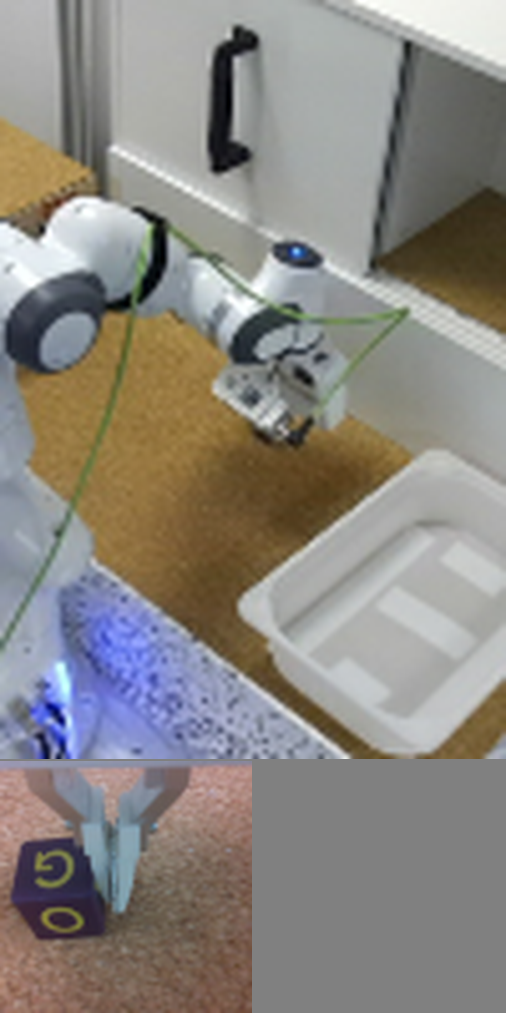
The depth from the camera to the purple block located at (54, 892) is 9 inches.
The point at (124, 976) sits 7 inches from the camera.
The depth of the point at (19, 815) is 9 inches.
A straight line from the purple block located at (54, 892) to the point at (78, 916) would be 1 inch long.
